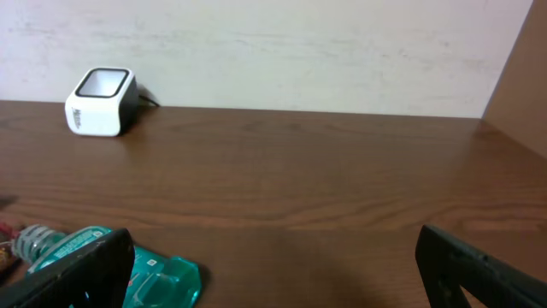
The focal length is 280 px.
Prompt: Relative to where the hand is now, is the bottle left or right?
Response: Left.

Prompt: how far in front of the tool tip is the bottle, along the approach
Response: 9.8cm.

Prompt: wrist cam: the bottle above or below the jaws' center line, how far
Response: Down: 11.0cm.

